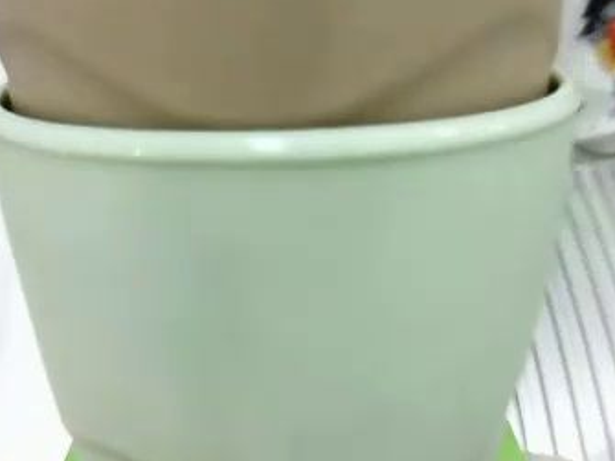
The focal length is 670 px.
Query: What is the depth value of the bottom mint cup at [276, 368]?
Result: about 66 mm
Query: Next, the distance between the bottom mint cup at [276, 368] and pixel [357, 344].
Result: about 8 mm
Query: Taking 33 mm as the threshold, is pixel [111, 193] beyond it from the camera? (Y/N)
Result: Y
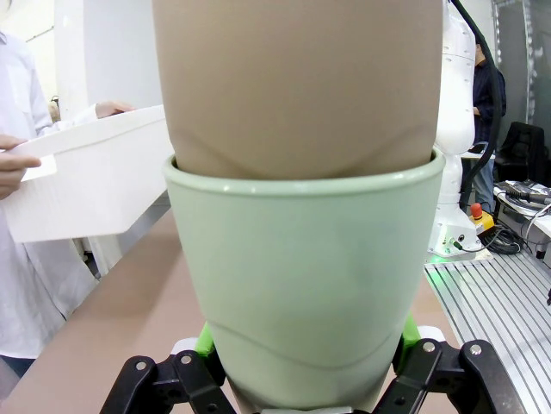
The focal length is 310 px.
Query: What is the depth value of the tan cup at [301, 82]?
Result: about 52 mm
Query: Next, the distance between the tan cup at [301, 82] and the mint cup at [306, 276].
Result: about 39 mm
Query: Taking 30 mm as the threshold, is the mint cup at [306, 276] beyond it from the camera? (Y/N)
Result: Y
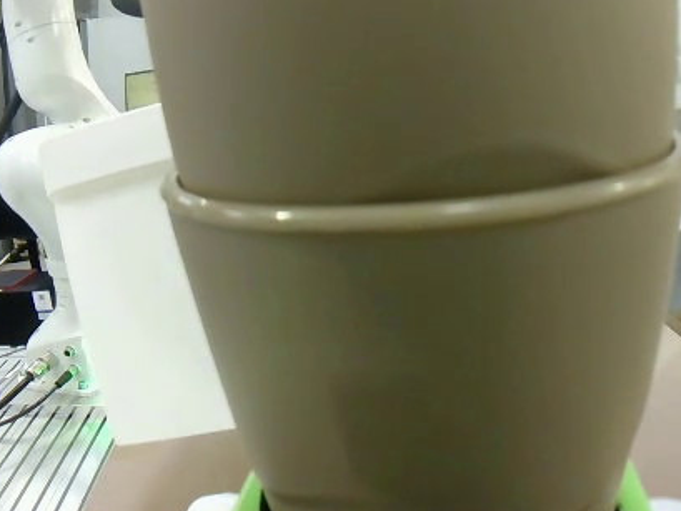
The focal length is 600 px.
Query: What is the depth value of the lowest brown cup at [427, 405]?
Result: about 66 mm
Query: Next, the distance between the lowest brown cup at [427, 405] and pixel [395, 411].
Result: about 4 mm
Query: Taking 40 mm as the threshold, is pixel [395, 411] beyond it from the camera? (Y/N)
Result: Y
